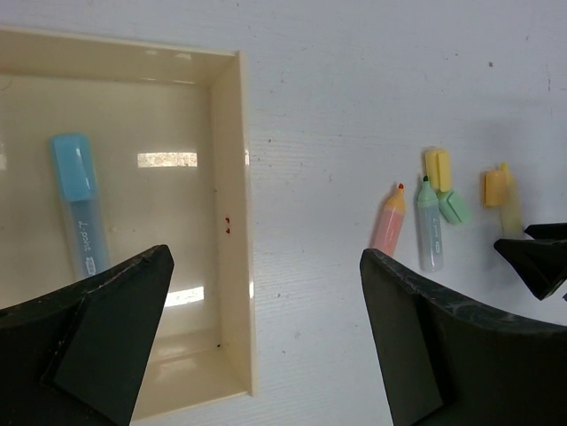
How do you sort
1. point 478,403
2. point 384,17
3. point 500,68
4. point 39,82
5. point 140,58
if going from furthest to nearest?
point 500,68, point 384,17, point 39,82, point 140,58, point 478,403

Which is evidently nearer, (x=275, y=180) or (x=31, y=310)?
(x=31, y=310)

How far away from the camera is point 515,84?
1.369ft

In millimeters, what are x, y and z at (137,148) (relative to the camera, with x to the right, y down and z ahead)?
(-104, -51, 260)

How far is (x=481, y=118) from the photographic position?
399 mm

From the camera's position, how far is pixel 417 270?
14.92 inches

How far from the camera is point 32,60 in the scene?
0.207m

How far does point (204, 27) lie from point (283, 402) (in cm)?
33.5

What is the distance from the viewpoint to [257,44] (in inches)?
11.45

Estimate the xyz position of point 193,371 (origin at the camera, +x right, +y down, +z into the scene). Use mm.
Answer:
(-63, 117, 262)

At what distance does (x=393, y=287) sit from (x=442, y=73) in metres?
0.348

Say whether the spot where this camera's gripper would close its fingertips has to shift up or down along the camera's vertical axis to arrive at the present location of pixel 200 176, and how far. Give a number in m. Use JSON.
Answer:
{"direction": "up", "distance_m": 0.049}

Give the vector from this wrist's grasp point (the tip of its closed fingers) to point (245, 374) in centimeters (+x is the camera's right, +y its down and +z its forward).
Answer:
(-1.6, 9.4, 9.2)

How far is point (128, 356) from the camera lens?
112 mm

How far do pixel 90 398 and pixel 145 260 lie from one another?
0.159ft

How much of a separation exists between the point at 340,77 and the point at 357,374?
0.296m

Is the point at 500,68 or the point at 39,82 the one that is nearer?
the point at 39,82

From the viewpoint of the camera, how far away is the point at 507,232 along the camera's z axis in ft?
1.390

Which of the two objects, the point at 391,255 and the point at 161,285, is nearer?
the point at 161,285

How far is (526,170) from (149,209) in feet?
1.486

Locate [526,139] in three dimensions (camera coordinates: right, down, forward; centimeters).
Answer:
(31.5, -9.6, 43.3)

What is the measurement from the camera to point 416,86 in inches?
14.14

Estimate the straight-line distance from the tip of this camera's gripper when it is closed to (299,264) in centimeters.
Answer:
17.7

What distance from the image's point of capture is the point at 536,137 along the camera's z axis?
440 mm

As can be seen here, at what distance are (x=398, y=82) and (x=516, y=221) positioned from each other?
9.04 inches

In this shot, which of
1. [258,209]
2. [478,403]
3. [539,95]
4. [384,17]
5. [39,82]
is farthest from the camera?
[539,95]

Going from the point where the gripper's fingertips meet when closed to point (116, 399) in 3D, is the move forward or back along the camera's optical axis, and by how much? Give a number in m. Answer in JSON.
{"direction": "back", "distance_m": 0.046}
